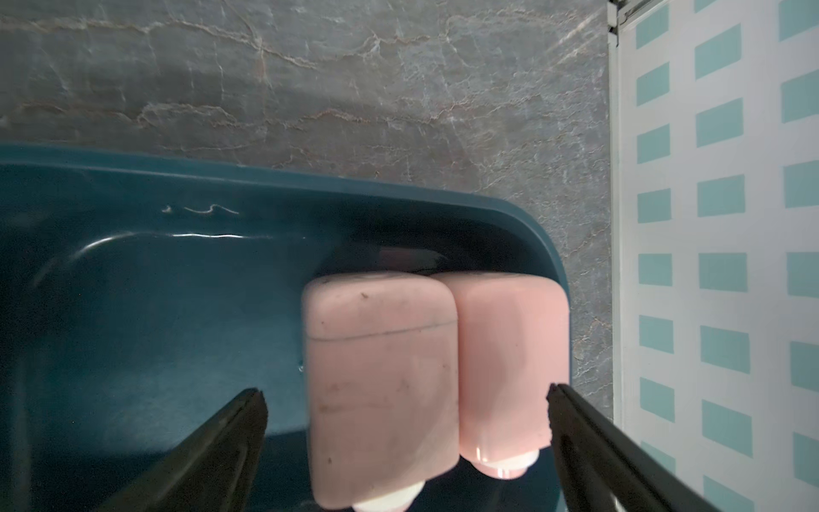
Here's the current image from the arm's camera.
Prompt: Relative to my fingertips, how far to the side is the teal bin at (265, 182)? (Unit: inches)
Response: Approximately 1.8 inches to the left.

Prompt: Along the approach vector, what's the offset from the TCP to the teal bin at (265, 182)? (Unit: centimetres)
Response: It's 3.1 centimetres.

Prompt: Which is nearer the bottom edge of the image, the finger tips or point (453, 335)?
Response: The finger tips are nearer the bottom of the image than point (453, 335).

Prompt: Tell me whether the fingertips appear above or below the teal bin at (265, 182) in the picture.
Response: In the picture, the fingertips are below the teal bin at (265, 182).

